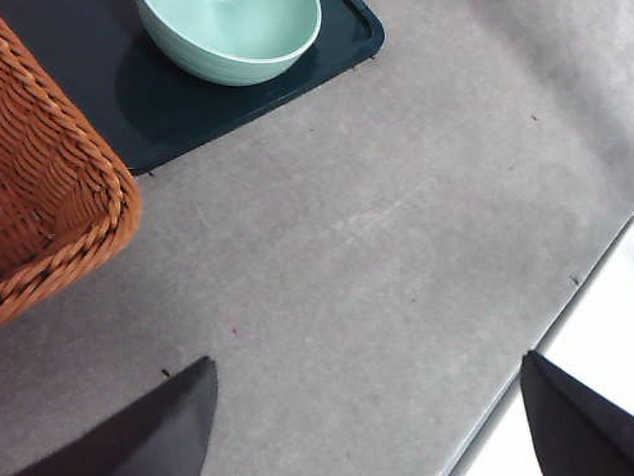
Q1. Side of the wicker basket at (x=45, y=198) with respect to the end effector: left or right?
A1. left

Q2. What distance along the pointing axis separates the jaws from the wicker basket?
A2. 186mm

